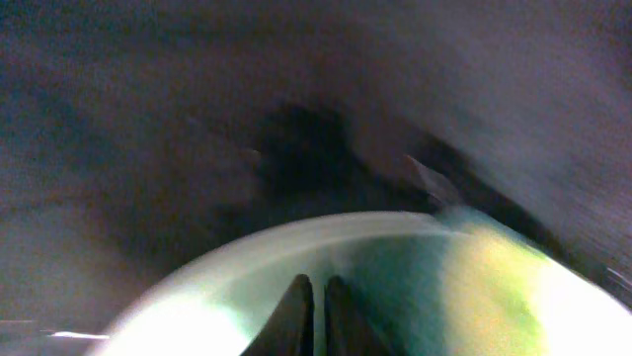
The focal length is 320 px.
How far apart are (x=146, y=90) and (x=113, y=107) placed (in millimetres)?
11

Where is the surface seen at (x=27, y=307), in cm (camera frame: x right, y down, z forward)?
(-9.2, 4.1, 10.0)

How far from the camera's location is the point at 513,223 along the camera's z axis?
0.11 m

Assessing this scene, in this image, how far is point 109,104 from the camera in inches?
3.67

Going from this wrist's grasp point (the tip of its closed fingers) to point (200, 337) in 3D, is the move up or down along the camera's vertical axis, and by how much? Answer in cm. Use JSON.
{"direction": "down", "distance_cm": 2.1}

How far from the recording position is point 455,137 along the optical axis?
0.10 meters

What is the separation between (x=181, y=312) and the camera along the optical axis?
4.22 inches

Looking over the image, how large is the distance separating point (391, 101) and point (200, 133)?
5.7cm

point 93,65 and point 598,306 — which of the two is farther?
point 598,306

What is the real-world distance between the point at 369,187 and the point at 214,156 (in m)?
0.05

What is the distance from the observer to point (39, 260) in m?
0.10

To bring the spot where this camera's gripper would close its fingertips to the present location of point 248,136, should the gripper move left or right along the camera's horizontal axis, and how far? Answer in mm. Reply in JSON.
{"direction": "left", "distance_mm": 20}

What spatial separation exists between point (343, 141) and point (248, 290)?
5.8cm

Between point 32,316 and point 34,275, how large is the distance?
0.01 m

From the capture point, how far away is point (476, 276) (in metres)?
0.11

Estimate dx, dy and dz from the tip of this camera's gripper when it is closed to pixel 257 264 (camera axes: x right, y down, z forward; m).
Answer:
(-0.019, -0.005, 0.010)

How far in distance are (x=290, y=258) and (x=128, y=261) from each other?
0.05 m

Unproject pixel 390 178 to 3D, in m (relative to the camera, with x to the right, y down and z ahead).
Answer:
(0.022, 0.000, 0.098)

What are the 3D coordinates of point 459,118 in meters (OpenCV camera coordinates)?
(0.042, -0.018, 0.096)

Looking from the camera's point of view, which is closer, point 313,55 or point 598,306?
point 313,55

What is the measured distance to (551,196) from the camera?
0.10 metres

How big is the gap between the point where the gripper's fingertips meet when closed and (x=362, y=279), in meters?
0.02

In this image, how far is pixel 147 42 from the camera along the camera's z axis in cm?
9.1

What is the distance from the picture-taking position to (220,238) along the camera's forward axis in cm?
10.3
